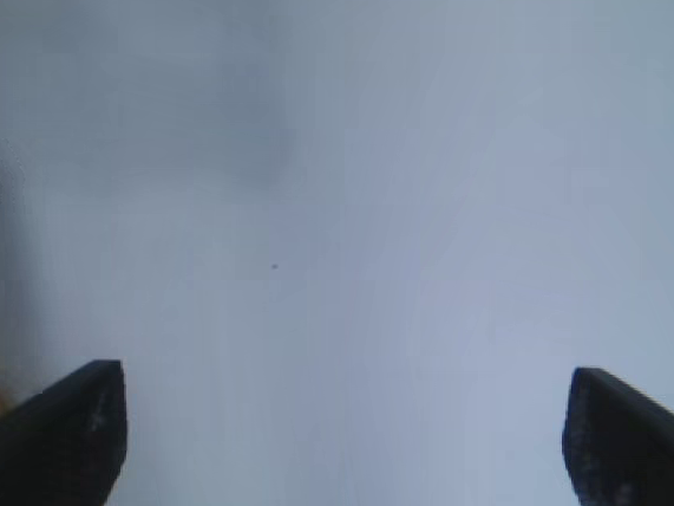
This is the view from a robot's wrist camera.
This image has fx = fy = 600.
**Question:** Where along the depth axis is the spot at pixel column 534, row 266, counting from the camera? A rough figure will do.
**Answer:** Estimated at 32 cm.

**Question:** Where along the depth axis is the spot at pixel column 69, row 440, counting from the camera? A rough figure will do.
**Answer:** Estimated at 10 cm.

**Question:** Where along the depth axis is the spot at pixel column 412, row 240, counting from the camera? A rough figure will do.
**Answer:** Estimated at 32 cm.

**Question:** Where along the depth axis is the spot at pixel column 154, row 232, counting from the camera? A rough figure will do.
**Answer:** Estimated at 32 cm.

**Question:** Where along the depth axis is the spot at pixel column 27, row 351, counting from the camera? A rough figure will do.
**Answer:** Estimated at 33 cm.

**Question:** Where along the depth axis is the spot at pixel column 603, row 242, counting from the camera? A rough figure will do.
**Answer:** Estimated at 32 cm.

